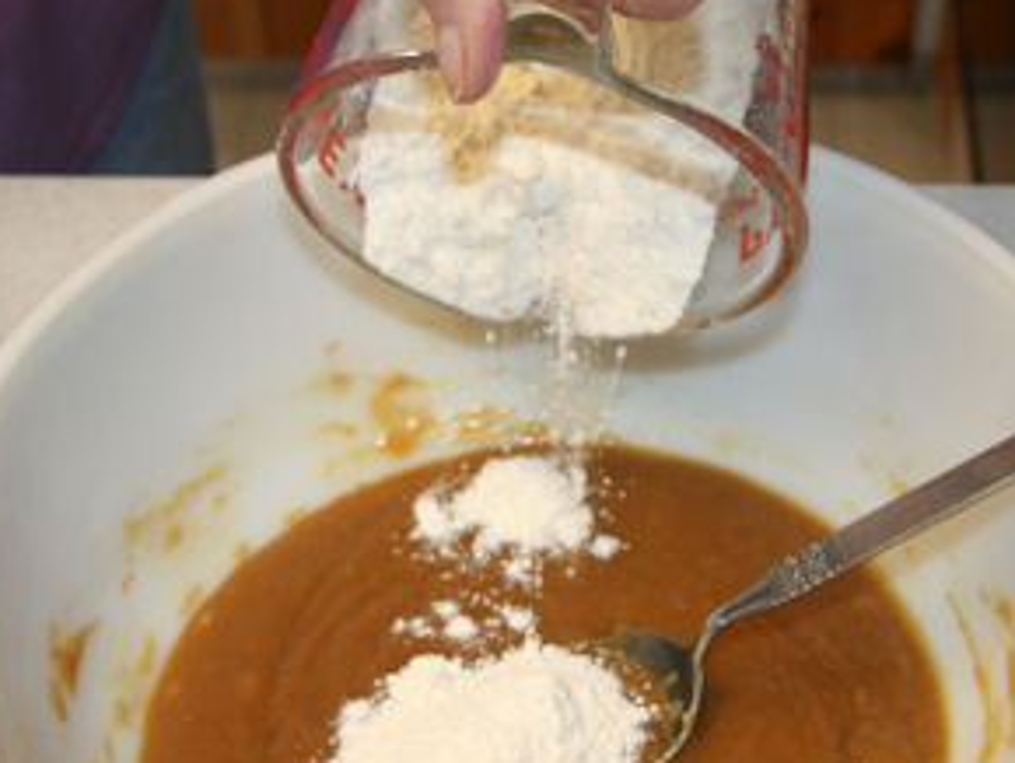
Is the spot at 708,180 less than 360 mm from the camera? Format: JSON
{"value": false}

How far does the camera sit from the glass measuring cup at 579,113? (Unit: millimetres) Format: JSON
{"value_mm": 572}

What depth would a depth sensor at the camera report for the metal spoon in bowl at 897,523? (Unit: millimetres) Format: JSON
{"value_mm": 588}

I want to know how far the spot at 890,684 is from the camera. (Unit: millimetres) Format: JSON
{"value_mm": 618}

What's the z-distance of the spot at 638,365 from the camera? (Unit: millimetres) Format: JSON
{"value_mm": 686}

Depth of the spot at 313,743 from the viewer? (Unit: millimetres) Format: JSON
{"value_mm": 609}

